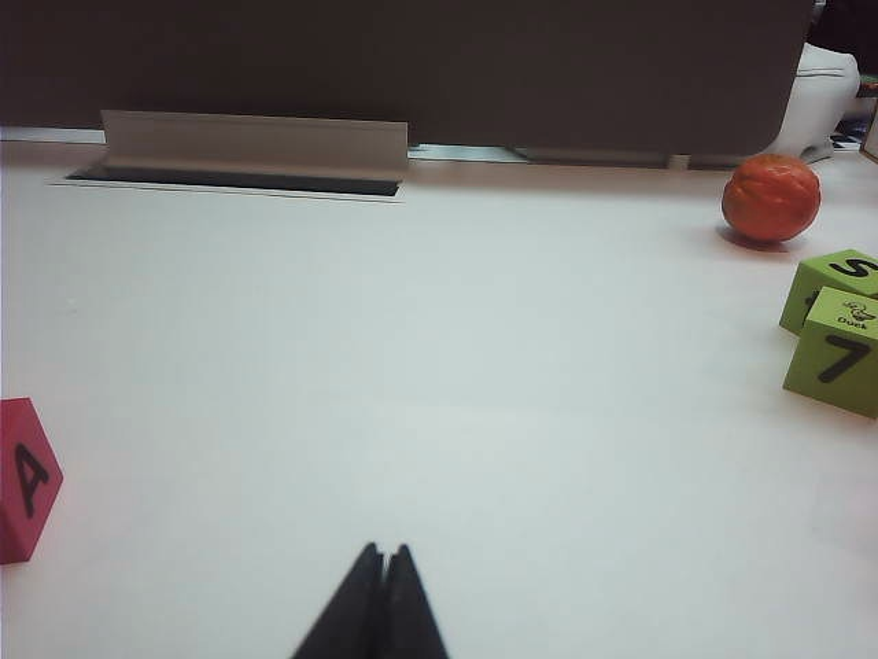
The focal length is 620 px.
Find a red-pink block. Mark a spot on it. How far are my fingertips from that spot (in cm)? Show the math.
Where the fingertips would meet: at (388, 570), depth: about 9.6 cm
Red-pink block: at (32, 477), depth: about 27.5 cm
Ahead = object depth - fingertip depth = 27.5 - 9.6 = 17.9 cm
Right of the fingertips: about -17.3 cm
Down from the fingertips: about 2.8 cm
Straight-line distance = sqrt(ahead^2 + right^2 + down^2) = sqrt(17.9^2 + (-17.3)^2 + 2.8^2) = 25.1 cm
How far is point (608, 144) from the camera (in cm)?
73.5
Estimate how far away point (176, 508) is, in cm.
29.4
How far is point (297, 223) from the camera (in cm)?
59.7
